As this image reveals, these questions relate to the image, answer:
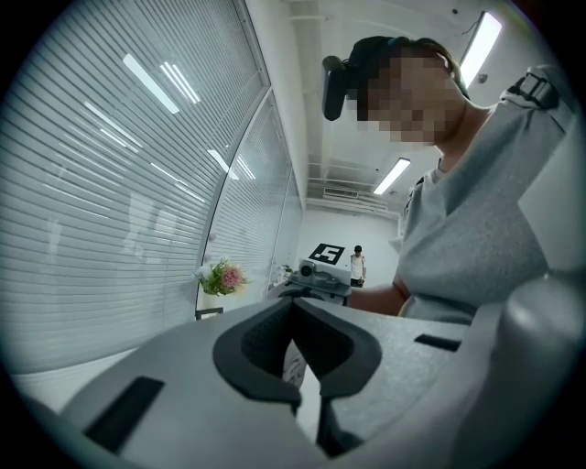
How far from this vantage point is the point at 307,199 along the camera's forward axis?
13.587 feet

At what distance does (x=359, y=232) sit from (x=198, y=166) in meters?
4.397

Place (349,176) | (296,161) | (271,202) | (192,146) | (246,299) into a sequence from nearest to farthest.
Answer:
1. (192,146)
2. (246,299)
3. (271,202)
4. (296,161)
5. (349,176)

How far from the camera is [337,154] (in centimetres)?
289.0

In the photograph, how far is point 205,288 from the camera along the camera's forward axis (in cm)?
45.4

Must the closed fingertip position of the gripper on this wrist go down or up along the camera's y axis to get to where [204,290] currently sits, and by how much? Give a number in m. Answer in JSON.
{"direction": "down", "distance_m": 0.172}

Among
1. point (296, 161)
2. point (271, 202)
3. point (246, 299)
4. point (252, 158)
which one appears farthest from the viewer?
point (296, 161)

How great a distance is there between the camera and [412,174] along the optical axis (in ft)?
8.403

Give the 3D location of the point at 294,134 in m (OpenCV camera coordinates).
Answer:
(0.020, -1.351, 1.658)

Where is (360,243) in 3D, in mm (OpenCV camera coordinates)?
(2077, 328, 4004)

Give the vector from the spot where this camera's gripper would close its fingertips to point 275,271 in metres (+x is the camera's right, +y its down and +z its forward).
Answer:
(-0.254, 0.488, 1.753)

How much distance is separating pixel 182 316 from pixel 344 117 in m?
3.137

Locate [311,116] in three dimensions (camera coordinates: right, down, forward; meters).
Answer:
(0.356, -2.196, 2.152)

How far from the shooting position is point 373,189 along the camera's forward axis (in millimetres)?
3698

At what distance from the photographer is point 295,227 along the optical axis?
308.6 centimetres

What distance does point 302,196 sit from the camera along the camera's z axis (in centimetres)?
334.8

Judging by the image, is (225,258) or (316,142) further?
(316,142)

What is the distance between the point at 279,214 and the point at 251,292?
3.162ft

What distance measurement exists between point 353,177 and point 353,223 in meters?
1.452

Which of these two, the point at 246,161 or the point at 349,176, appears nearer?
the point at 246,161

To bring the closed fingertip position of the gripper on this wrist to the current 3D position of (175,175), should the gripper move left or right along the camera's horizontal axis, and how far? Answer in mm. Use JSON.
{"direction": "left", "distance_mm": 417}

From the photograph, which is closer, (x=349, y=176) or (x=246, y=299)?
(x=246, y=299)

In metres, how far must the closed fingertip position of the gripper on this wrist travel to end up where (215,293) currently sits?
0.496

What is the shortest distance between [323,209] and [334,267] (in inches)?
171.78

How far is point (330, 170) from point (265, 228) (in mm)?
3051

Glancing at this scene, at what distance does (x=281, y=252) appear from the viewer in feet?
6.904

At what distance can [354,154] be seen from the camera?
274.7 centimetres
